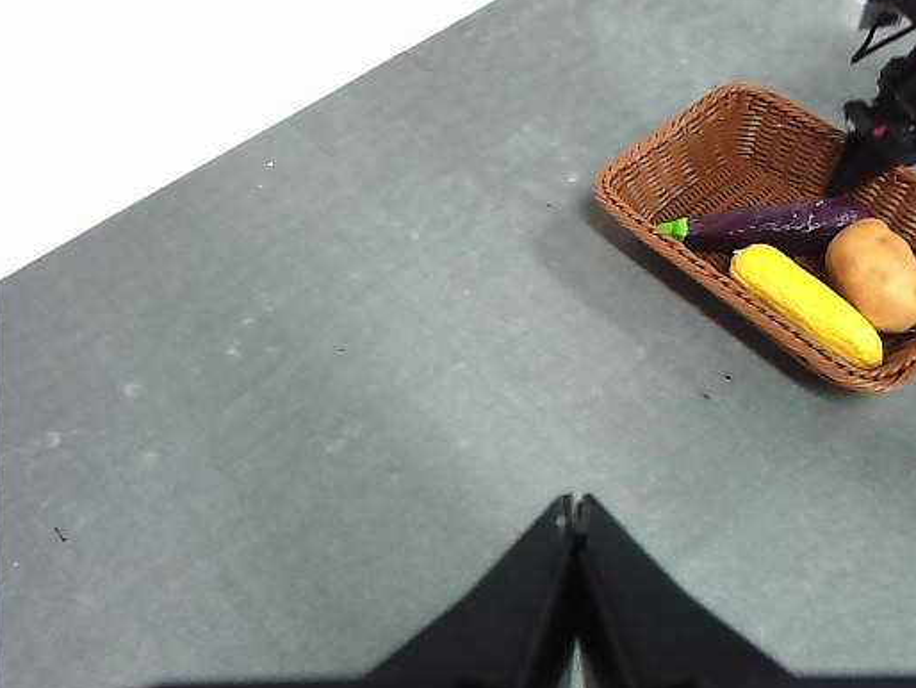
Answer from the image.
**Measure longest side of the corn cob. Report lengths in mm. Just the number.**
133

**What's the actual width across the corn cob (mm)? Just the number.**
38

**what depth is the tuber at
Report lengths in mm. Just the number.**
592

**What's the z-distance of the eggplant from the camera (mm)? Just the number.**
651

